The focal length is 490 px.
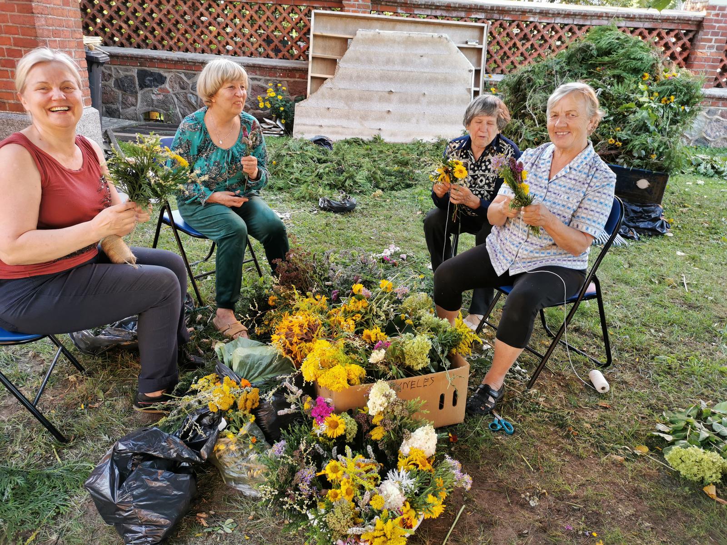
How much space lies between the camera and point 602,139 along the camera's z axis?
545 centimetres

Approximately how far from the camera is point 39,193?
206 cm

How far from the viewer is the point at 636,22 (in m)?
9.12

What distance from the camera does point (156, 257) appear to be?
2.71 meters

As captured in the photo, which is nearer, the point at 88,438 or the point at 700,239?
the point at 88,438

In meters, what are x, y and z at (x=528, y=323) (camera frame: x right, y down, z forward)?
(0.86, 0.26, 2.55)

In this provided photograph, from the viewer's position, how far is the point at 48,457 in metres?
2.25

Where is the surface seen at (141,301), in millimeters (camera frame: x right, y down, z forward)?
(-1043, 137, 2311)

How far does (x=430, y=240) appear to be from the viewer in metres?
3.56

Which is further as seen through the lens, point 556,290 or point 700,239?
point 700,239

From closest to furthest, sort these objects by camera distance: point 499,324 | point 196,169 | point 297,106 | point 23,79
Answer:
point 23,79, point 499,324, point 196,169, point 297,106

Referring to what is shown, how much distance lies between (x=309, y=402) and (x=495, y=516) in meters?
0.92

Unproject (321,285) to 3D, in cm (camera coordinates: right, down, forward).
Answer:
(-26, 8, 312)

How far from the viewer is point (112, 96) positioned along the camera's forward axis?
8727 mm

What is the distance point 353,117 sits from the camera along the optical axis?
7969mm

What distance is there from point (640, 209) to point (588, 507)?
4.16 metres

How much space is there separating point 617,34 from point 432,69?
3022 mm

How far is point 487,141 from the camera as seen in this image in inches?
127

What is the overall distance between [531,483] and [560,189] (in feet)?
4.88

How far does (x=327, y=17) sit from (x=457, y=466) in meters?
8.43

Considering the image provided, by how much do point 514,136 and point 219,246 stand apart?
164 inches

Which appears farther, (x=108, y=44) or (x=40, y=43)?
(x=108, y=44)

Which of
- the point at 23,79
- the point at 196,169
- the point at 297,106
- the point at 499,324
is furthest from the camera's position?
the point at 297,106
